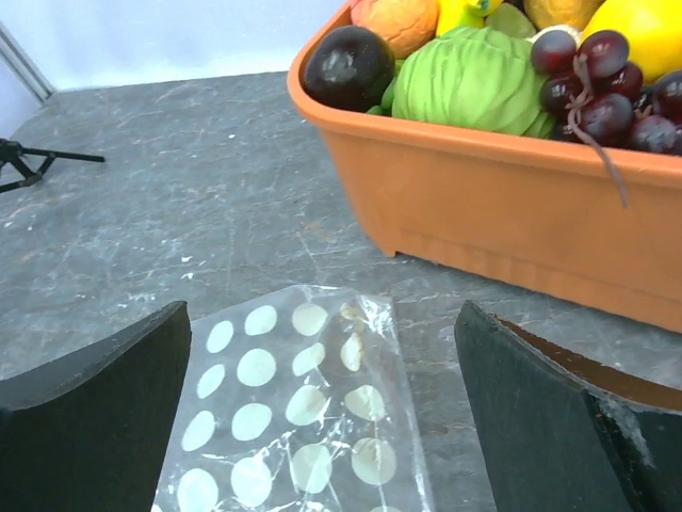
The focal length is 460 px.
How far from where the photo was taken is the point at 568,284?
1.018ft

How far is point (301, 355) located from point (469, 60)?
0.735 ft

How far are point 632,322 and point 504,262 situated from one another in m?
0.100

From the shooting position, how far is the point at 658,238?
0.234 meters

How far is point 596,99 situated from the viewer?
0.213 m

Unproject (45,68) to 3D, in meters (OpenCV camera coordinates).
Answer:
(-0.559, -0.353, 0.847)

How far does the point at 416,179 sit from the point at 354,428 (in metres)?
0.165

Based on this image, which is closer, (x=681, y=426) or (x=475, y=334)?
(x=681, y=426)

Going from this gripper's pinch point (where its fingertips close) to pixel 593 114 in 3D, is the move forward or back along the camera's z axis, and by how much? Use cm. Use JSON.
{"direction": "forward", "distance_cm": 6.1}

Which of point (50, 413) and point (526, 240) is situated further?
point (526, 240)

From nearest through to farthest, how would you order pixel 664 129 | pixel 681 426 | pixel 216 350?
pixel 681 426 → pixel 664 129 → pixel 216 350

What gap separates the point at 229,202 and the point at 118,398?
0.436 metres

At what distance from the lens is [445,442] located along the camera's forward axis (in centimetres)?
30.7

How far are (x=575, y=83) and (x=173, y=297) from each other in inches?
14.81

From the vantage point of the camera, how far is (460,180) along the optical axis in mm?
263

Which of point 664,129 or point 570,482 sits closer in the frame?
point 570,482

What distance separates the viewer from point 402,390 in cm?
31.3

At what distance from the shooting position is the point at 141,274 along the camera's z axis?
0.477 m

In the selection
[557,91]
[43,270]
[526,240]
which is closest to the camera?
[557,91]

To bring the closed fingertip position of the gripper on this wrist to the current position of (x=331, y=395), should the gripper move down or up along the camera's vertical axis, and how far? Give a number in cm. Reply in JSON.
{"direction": "down", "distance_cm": 7.9}

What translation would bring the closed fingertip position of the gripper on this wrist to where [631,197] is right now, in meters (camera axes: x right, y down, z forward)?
(0.141, -0.044, 0.068)

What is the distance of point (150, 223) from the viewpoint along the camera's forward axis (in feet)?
1.723

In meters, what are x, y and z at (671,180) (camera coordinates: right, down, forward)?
(0.138, -0.031, 0.195)

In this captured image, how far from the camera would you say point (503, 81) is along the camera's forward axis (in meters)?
0.235

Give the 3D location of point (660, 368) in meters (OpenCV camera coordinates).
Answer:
(0.208, 0.074, 0.304)

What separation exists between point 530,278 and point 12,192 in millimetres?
699

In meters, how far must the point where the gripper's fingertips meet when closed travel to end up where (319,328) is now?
0.214
